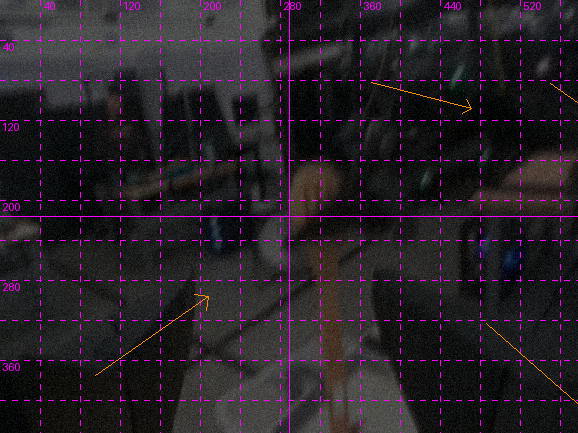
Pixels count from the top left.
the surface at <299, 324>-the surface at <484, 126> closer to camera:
the surface at <484, 126>
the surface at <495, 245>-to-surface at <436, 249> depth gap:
1.5m
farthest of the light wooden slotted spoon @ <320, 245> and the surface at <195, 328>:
the surface at <195, 328>
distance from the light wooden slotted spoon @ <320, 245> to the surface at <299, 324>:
2.3m
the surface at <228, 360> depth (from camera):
2.3m
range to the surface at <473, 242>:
2.5m
